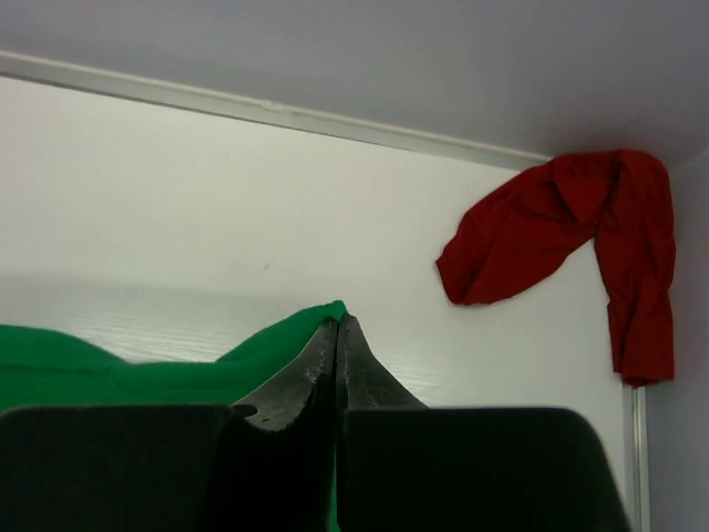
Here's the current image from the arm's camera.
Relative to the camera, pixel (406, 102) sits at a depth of 55.0 cm.
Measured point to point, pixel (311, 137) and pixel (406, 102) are 13.1 cm apart.
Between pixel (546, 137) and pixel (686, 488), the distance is 44.6 cm.
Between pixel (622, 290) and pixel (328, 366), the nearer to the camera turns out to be pixel (328, 366).
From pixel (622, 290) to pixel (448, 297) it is 22.5 cm.
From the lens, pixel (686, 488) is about 48.9 cm away.
